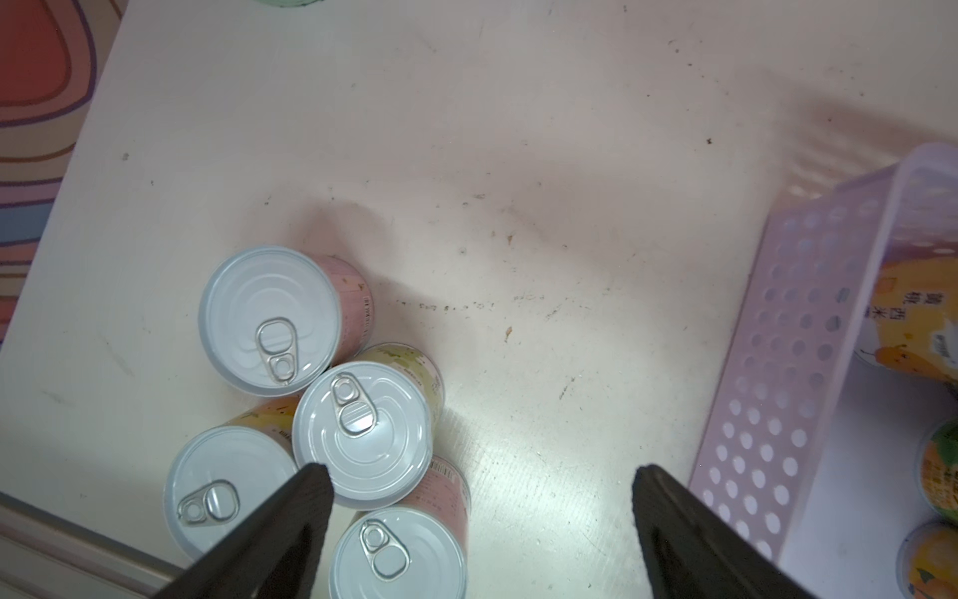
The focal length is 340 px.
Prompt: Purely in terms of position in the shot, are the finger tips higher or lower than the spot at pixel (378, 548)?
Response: higher

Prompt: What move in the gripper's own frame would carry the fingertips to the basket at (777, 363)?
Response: right 17.5 centimetres, down 3.5 centimetres, forward 9.6 centimetres

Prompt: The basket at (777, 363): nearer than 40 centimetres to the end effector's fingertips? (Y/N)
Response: Y

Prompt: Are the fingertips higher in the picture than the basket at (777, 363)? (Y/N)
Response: N

